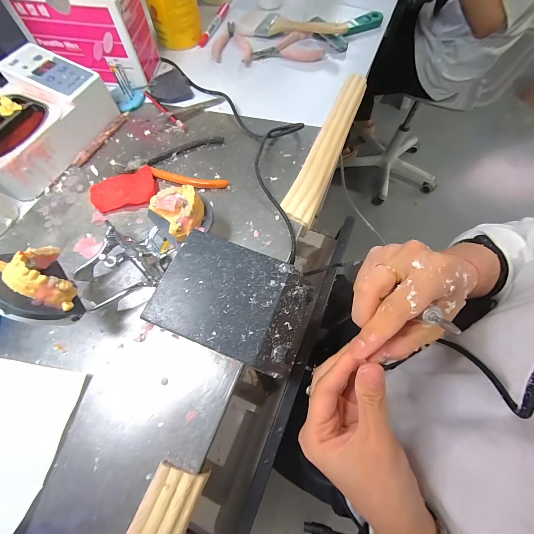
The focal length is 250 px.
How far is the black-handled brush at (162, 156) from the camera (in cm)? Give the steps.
Edge pixels: (116, 168), (224, 141)
Real size across the line of sight ≈ 15.6 cm
Size in pixels = √((224 − 116)² + (168 − 141)²) = 111 px
Distance from the camera = focal length × real size ÷ size in pixels = 250 × 15.6 ÷ 111 = 35.1 cm
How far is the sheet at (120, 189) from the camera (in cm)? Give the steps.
Edge pixels: (91, 203), (157, 182)
Real size across the line of sight ≈ 9.0 cm
Size in pixels = √((157 − 91)² + (203 − 182)²) = 69 px
Distance from the camera = focal length × real size ÷ size in pixels = 250 × 9.0 ÷ 69 = 32.6 cm
